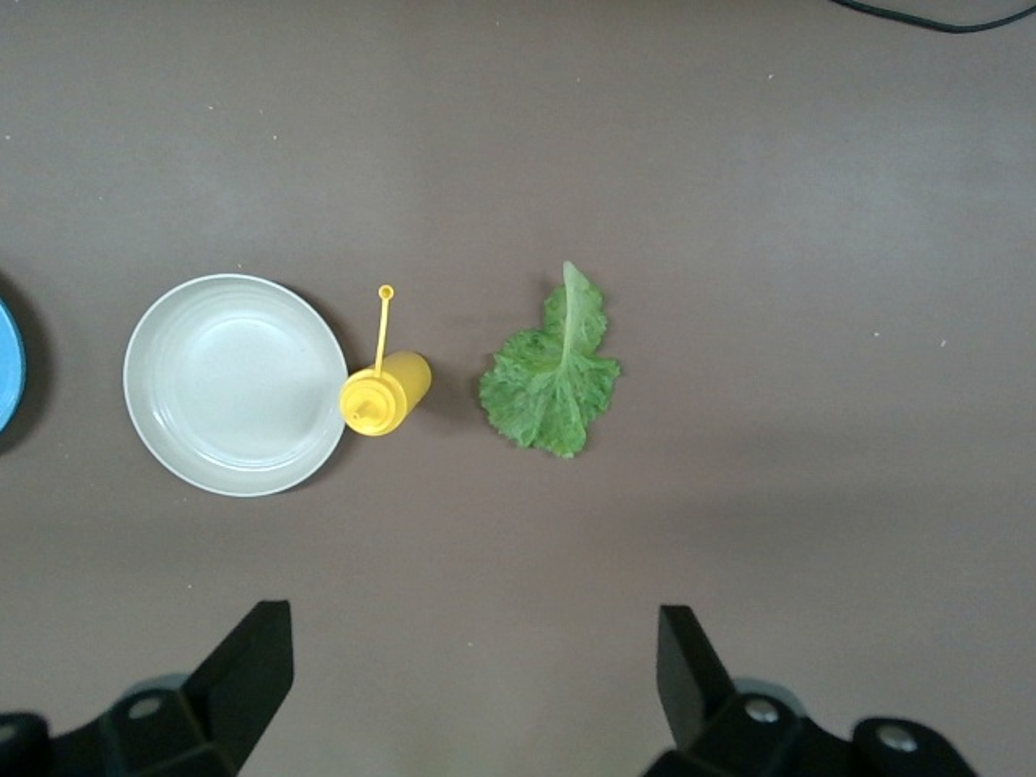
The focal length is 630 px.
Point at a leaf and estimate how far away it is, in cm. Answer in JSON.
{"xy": [547, 384], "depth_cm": 55.4}
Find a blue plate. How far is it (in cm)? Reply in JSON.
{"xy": [12, 355], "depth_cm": 54.1}
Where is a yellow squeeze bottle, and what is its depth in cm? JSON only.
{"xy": [379, 395], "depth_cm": 42.1}
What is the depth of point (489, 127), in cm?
53.9
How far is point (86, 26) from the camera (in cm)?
52.0
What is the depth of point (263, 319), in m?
0.556
